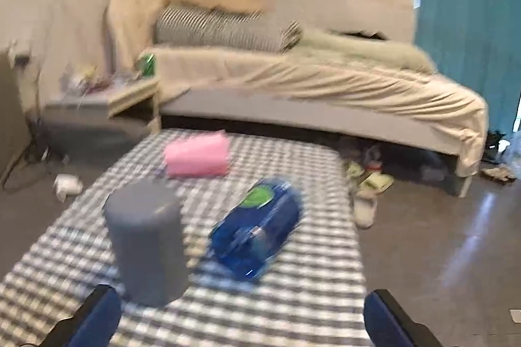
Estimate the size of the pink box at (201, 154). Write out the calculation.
Real span ≈ 9.9 cm
Edge pixels: (164, 156), (229, 153)
Span in pixels = √((229 - 164)² + (156 - 153)²) = 65 px
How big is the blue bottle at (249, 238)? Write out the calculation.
Real span ≈ 11.2 cm
Edge pixels: (224, 265), (295, 189)
Span in pixels = √((295 - 224)² + (265 - 189)²) = 104 px
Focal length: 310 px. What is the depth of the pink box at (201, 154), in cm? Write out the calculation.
Distance = focal length · real span / span in pixels = 310 · 9.9 / 65 = 47.2 cm
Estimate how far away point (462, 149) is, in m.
1.316
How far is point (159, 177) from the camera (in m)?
0.472
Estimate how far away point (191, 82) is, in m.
1.522
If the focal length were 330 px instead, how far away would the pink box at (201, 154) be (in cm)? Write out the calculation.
Distance = focal length · real span / span in pixels = 330 · 9.9 / 65 = 50.3 cm
